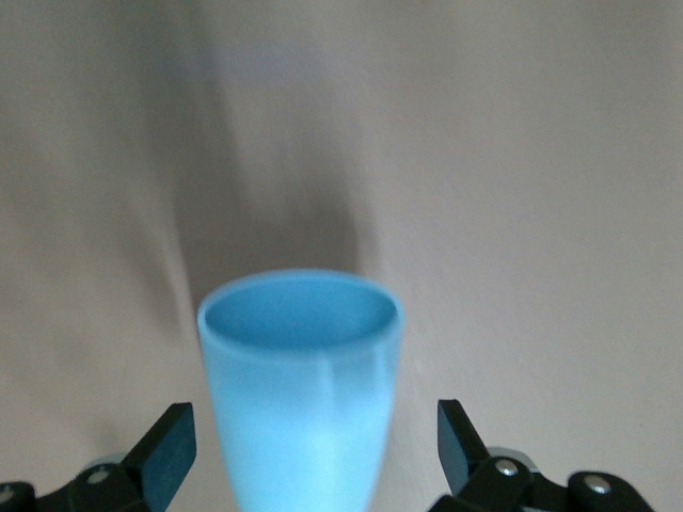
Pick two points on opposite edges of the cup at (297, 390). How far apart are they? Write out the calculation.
Actual size ≈ 7.8 cm
Edge pixels: (209, 390), (393, 390)
Size in the image = 393 − 209 = 184 px
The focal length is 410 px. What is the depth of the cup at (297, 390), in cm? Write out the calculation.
Distance = focal length × actual size ÷ size in the image = 410 × 7.8 ÷ 184 = 17.4 cm
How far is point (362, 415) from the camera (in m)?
0.16
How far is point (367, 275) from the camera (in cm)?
20.4
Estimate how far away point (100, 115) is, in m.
0.18
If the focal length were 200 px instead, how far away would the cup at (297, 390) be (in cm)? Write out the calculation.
Distance = focal length × actual size ÷ size in the image = 200 × 7.8 ÷ 184 = 8.5 cm
